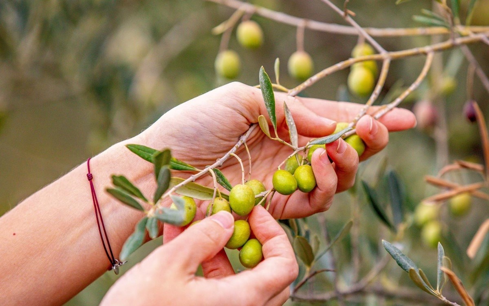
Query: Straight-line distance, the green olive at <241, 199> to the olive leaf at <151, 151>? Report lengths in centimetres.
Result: 5 centimetres
